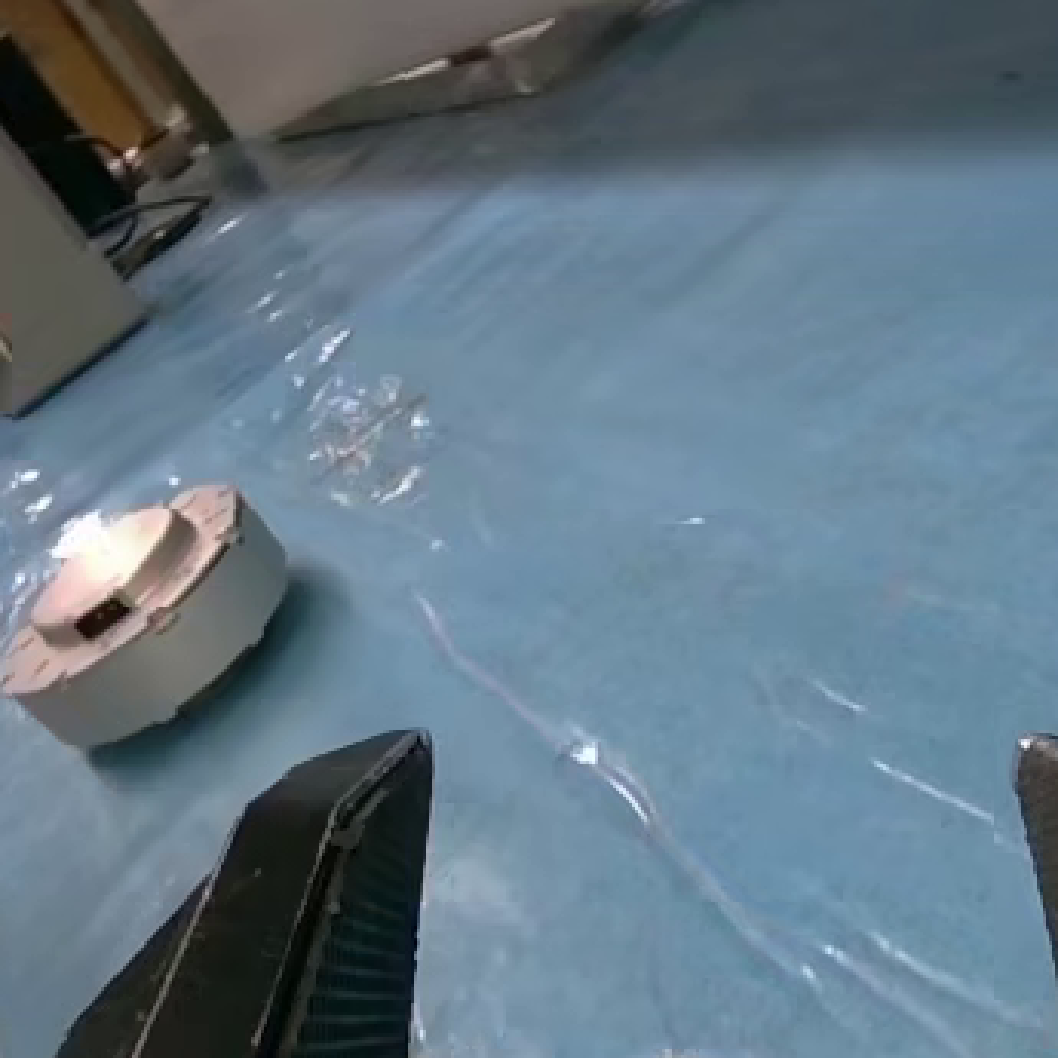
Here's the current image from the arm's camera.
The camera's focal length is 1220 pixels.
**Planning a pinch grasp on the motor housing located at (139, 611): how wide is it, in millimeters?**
81 mm.

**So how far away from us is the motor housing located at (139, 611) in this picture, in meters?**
0.326 m.

